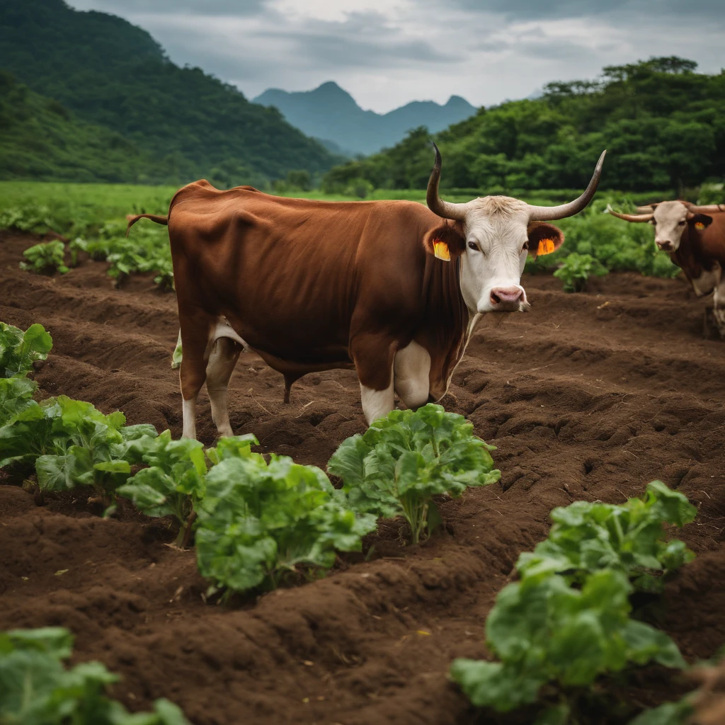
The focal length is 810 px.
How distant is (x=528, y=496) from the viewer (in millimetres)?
5637

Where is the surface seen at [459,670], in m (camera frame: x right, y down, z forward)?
(0.35, 1.12, 2.97)

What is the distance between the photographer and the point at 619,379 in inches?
341

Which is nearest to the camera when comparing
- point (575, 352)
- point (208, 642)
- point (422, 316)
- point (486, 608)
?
point (208, 642)

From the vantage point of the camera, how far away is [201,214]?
652cm

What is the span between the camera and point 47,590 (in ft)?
13.3

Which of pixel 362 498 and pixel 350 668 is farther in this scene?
pixel 362 498

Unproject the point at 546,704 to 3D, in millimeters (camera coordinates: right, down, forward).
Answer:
(710, 1314, 3121)

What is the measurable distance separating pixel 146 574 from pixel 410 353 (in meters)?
2.44

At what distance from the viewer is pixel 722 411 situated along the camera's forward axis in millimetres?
7117

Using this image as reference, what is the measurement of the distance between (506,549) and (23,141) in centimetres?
5648

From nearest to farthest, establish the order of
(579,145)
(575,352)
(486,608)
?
1. (486,608)
2. (575,352)
3. (579,145)

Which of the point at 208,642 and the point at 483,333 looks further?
the point at 483,333

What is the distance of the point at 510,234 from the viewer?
17.4ft

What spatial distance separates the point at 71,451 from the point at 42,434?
16.5 inches

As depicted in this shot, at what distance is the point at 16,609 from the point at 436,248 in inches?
126

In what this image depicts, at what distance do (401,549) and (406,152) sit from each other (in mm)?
46760

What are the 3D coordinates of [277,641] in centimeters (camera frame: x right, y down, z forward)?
(-36, 119, 347)

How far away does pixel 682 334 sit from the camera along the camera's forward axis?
35.1 feet

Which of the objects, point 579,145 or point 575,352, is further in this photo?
point 579,145

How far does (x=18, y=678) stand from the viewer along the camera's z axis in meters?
2.58

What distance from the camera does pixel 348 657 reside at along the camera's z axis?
353 centimetres

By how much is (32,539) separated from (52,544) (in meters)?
0.13
